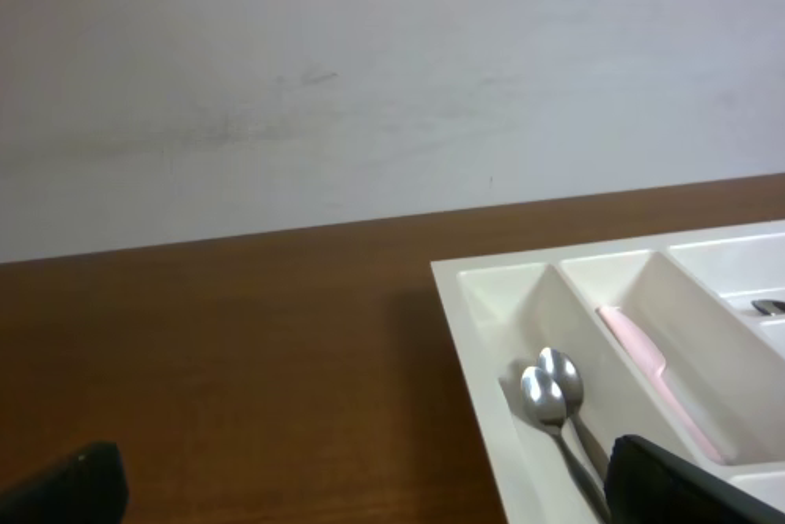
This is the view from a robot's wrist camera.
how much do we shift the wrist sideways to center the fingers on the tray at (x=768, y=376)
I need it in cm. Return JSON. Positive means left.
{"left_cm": -22.1}
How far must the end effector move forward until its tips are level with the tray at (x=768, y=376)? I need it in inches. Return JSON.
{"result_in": 6.2}
